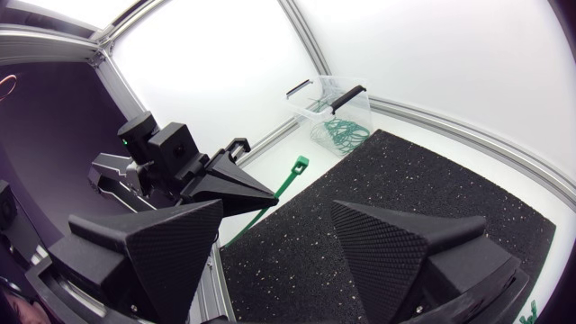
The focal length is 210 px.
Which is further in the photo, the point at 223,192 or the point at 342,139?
the point at 342,139

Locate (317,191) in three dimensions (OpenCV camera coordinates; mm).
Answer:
(97, 102, 517)

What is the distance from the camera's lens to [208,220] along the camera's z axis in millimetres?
87

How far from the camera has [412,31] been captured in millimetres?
361

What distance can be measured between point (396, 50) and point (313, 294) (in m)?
0.626

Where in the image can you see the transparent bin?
[328, 113]

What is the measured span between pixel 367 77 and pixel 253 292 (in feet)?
2.436

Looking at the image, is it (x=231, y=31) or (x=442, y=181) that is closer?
(x=442, y=181)

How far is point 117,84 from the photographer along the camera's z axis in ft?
1.812

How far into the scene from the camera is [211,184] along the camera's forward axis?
19.2cm

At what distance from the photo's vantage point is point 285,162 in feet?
2.347

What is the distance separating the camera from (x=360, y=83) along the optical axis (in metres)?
0.518

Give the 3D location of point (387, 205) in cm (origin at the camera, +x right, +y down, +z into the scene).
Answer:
(22.5, 11.2, 37.5)

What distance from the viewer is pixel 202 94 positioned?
0.727m

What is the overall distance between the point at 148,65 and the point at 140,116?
1.886 ft

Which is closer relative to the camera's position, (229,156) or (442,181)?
(229,156)

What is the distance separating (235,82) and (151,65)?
347 mm

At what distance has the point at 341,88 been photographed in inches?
24.99
